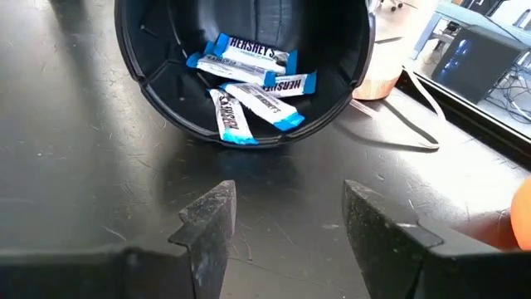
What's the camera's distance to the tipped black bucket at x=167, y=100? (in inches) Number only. 8.8
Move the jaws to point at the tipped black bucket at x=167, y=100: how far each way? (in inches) left: 3.6, up: 0.6
